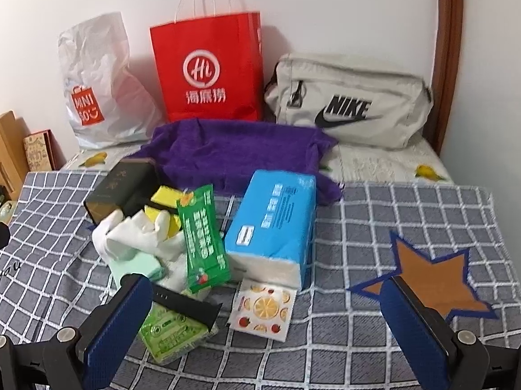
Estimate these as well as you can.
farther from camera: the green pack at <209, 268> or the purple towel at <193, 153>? the purple towel
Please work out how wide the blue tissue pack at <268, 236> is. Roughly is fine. 9 cm
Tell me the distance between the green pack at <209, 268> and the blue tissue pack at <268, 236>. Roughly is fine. 7 cm
